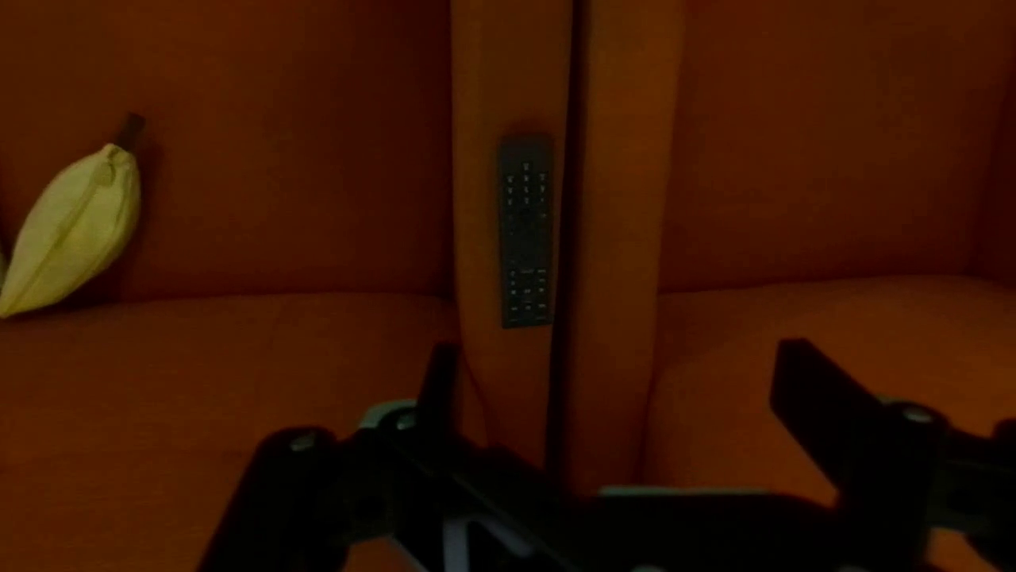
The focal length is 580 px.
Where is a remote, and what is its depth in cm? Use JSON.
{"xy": [527, 233], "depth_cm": 50.2}
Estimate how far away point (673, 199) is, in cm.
72.7
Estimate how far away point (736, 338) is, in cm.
64.5
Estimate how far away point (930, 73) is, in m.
0.727
